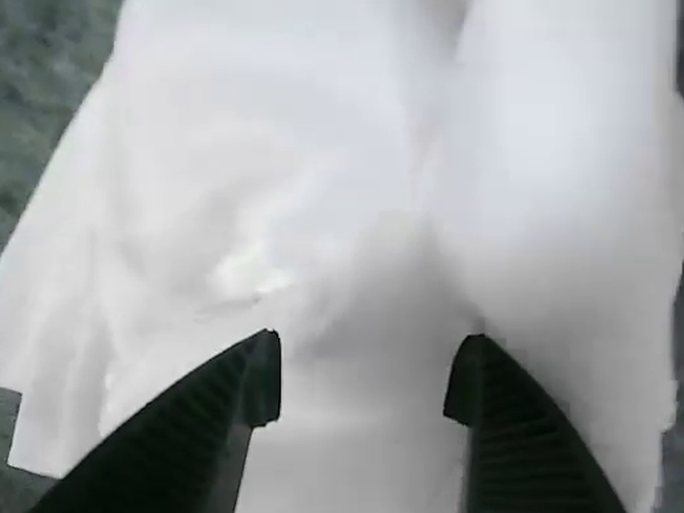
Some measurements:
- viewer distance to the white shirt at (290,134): 14.1 cm
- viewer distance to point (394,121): 13.8 cm
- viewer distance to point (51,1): 13.9 cm
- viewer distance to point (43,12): 14.1 cm
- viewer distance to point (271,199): 14.8 cm
